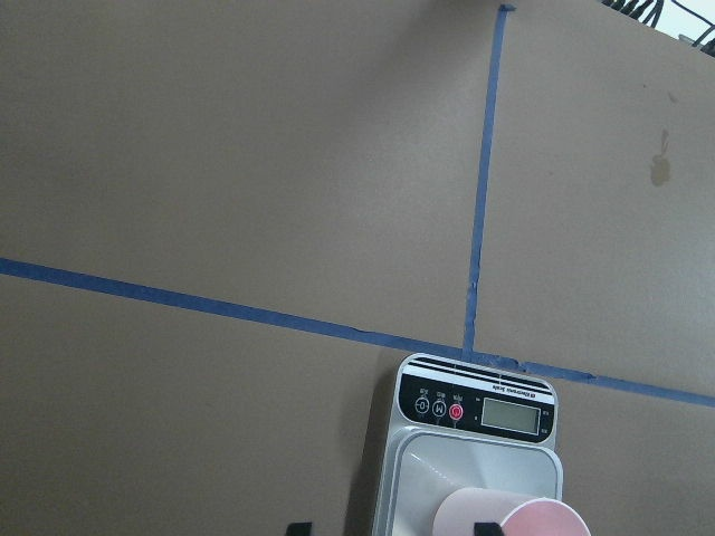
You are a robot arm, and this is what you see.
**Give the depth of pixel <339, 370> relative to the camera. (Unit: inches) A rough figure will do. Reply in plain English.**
In this image, the depth of pixel <339, 370> is roughly 15 inches.

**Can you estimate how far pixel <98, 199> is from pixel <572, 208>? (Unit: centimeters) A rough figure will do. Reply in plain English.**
A string stretched from pixel <572, 208> to pixel <98, 199> would measure 41 centimeters.

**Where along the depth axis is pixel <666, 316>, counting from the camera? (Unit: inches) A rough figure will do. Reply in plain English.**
Pixel <666, 316> sits 20 inches from the camera.

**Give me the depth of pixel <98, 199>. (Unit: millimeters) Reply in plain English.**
The distance from the camera to pixel <98, 199> is 354 millimeters.

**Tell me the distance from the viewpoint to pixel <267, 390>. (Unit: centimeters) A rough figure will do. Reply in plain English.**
From the lens, pixel <267, 390> is about 37 centimeters away.

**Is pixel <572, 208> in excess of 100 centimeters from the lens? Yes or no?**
no

